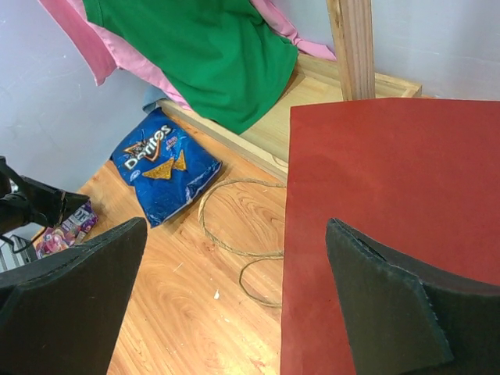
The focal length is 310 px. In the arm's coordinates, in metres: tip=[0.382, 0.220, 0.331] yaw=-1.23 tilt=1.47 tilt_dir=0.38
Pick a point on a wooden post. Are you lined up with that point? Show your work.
Wooden post: at (349, 15)
Going straight down, the gripper lands at: (294, 294)
Offset right in the picture ~ 0.093 m
Offset up in the picture ~ 0.233 m
Picture right, in the arm's axes = (cos(yaw), sin(yaw)) = (cos(-1.23), sin(-1.23)) = (0.334, -0.942)
Picture up, in the arm's axes = (-sin(yaw), cos(yaw)) = (0.942, 0.334)
Move = offset right * picture right + offset up * picture up = 0.093 * (0.334, -0.942) + 0.233 * (0.942, 0.334) = (0.251, -0.010) m
Goal = tip + move = (0.382, 0.220) + (0.251, -0.010) = (0.633, 0.210) m
Length of the move = sqrt(0.251**2 + (-0.010)**2) = 0.251 m
Lined up (within 0.02 m)? 0.251 >= 0.02, so no
